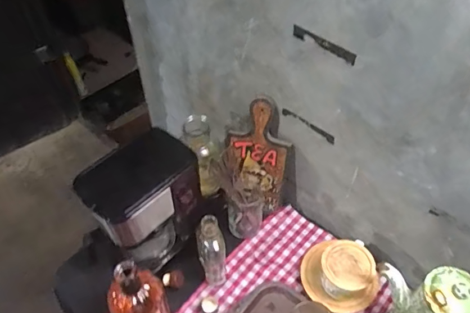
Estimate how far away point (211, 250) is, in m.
0.76
